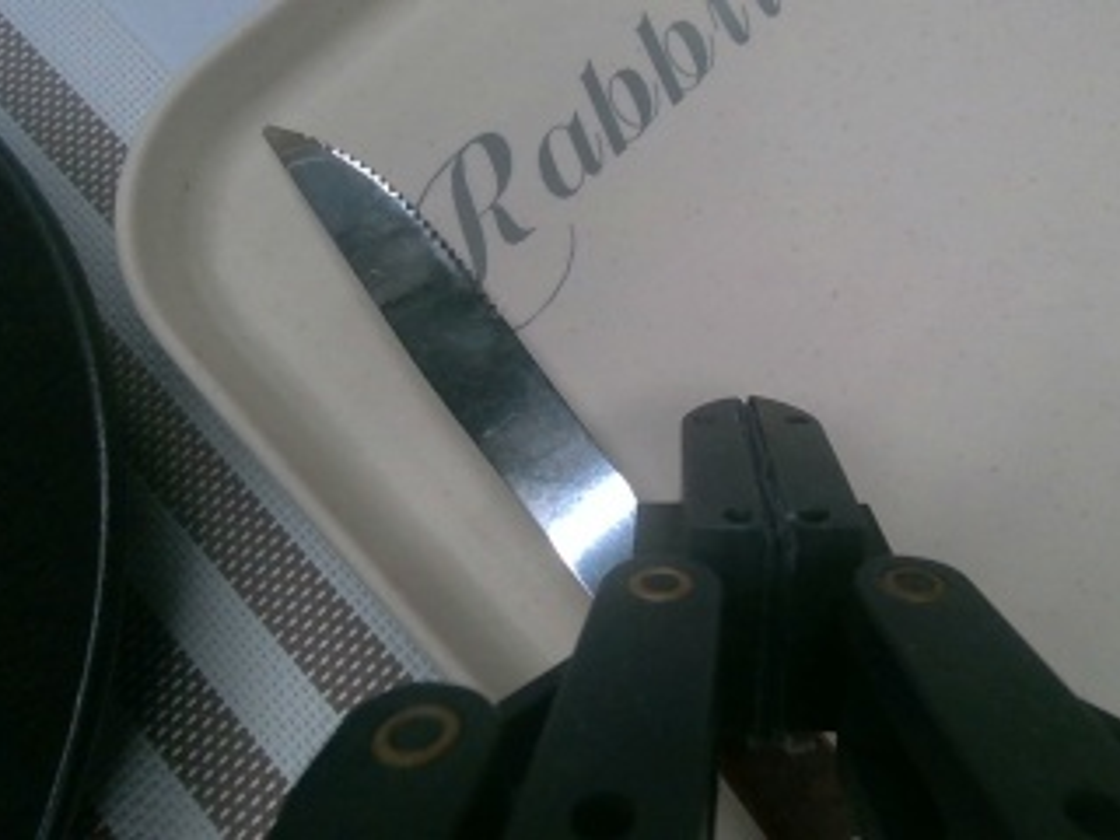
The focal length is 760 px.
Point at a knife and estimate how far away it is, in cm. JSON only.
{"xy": [460, 341], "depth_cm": 12.1}
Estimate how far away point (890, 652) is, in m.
0.062
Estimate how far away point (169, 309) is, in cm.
11.5
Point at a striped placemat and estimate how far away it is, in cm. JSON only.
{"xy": [260, 645], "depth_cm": 11.5}
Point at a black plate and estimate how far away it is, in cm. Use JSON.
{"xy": [19, 488], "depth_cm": 10.3}
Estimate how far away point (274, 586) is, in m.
0.117
